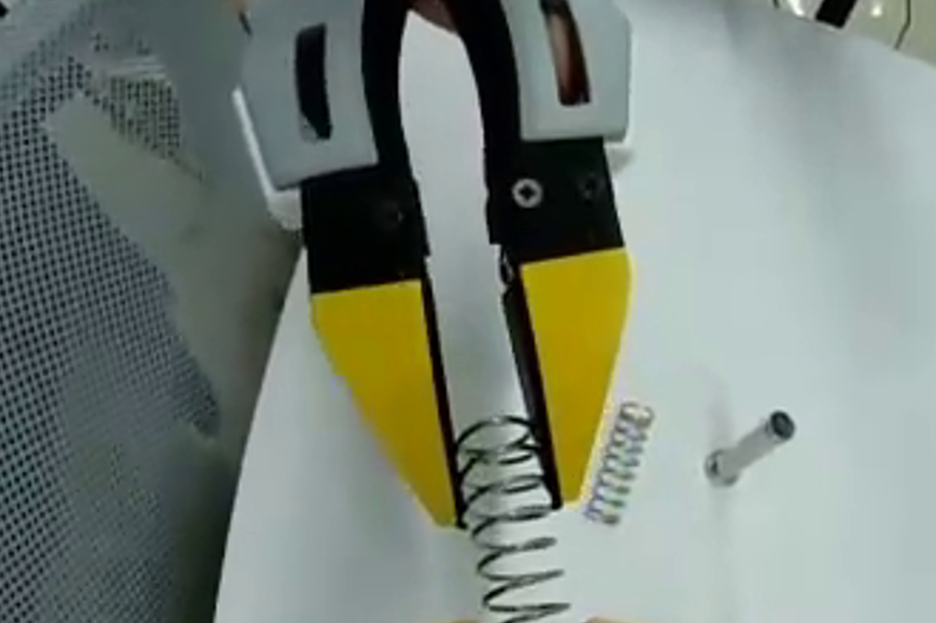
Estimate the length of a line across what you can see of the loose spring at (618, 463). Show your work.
Real span ≈ 5.4 cm
Endpoints: (600, 521), (638, 402)
Span in the image = √((638 − 600)² + (521 − 402)²) = 125 px
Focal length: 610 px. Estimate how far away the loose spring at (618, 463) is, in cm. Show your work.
Distance = focal length × real span ÷ span in the image = 610 × 5.4 ÷ 125 = 26.4 cm
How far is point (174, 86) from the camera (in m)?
0.22
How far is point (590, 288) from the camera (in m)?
0.11
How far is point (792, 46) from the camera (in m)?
0.42
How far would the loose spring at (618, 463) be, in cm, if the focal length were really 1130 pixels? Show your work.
Distance = focal length × real span ÷ span in the image = 1130 × 5.4 ÷ 125 = 48.8 cm
